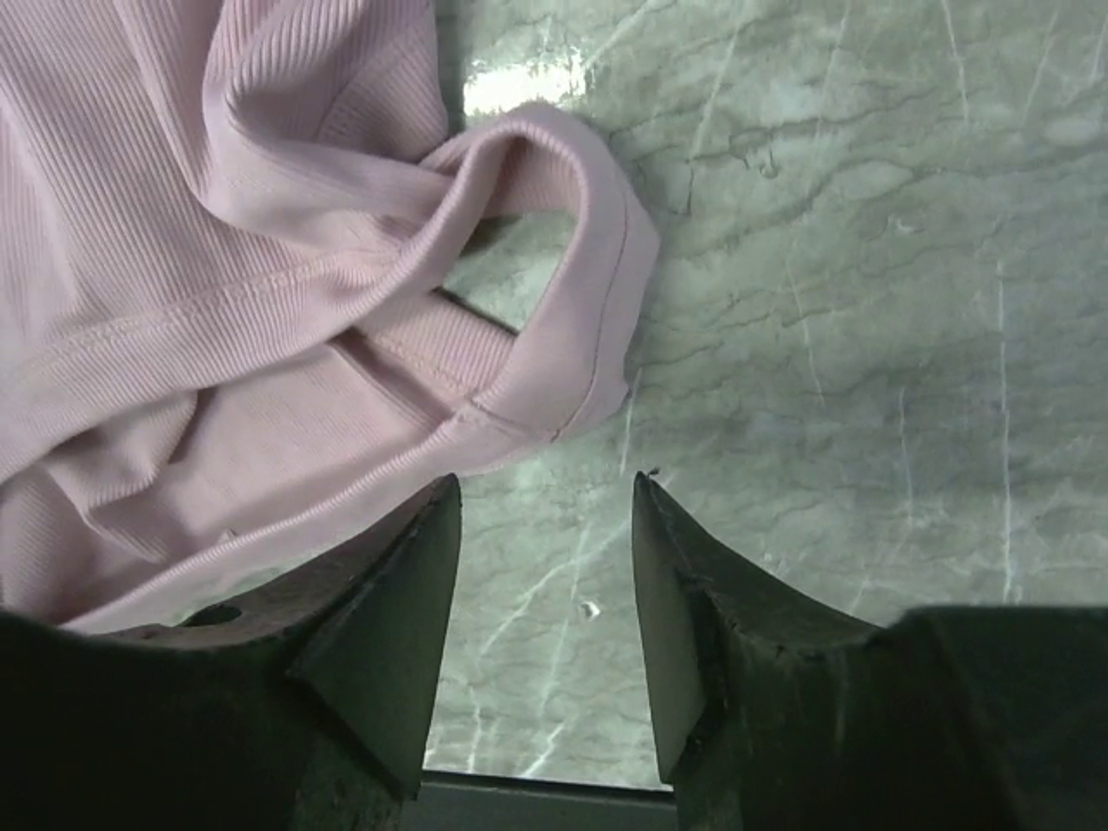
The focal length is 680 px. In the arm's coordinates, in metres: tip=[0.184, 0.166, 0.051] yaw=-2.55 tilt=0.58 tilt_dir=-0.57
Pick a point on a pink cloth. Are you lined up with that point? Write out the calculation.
Pink cloth: at (239, 371)
Going straight down, the gripper lands at: (582, 438)
Gap right in the picture ≈ -0.093 m
Gap up in the picture ≈ 0.016 m
Picture right, in the arm's axes = (cos(yaw), sin(yaw)) = (cos(-2.55), sin(-2.55)) = (-0.830, -0.558)
Picture up, in the arm's axes = (-sin(yaw), cos(yaw)) = (0.558, -0.830)
Move = gap right × picture right + gap up × picture up = -0.093 × (-0.830, -0.558) + 0.016 × (0.558, -0.830) = (0.086, 0.039) m
New position = tip + move = (0.184, 0.166) + (0.086, 0.039) = (0.270, 0.205) m
Distance to move = √(0.086² + 0.039²) = 0.094 m
Lined up (within 0.02 m)? 0.094 ≥ 0.02, so no
